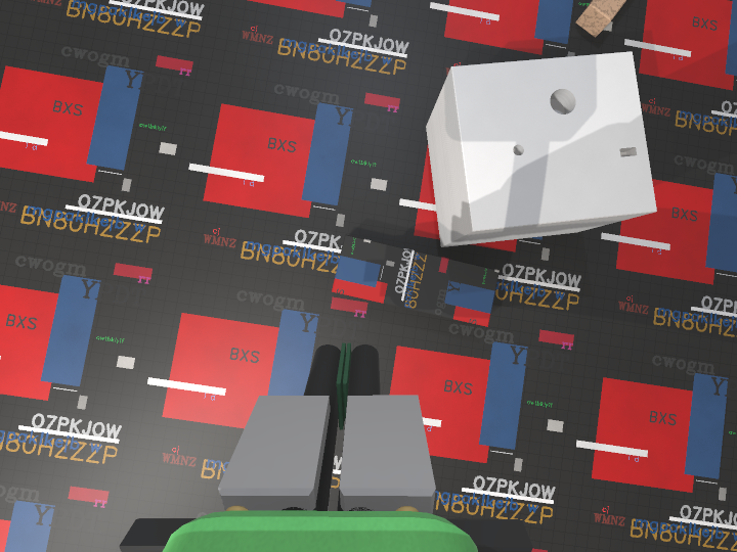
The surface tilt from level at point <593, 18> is 90 degrees.
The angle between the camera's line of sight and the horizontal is 87 degrees.
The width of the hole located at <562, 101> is 1.6cm.
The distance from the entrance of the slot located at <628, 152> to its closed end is 0.6cm.
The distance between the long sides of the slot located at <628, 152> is 0.5cm.
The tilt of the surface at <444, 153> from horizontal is 90 degrees.
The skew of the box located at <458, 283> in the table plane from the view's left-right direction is 13 degrees.
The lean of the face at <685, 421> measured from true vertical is 90 degrees.
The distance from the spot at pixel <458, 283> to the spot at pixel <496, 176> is 8.0cm.
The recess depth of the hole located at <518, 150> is 0.5cm.
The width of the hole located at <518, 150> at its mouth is 0.7cm.
